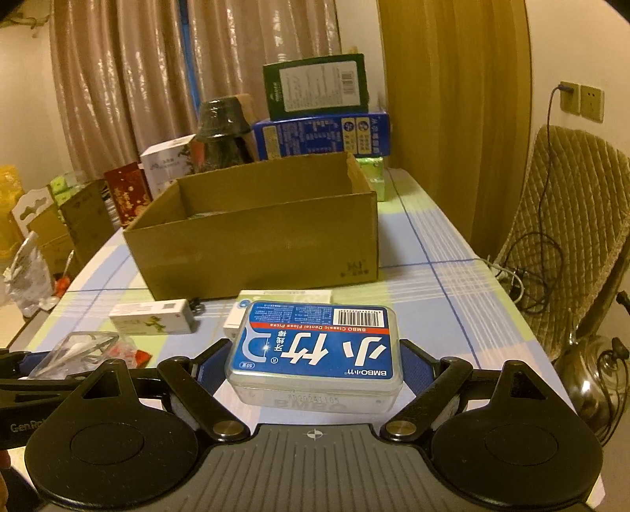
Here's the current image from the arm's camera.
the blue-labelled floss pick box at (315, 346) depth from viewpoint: 122 mm.
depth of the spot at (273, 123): 541 mm.
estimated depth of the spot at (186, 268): 365 mm.
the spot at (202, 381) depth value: 97 mm.
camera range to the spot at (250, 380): 115 mm.
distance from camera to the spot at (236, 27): 1079 mm.
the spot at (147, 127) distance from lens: 1341 mm.
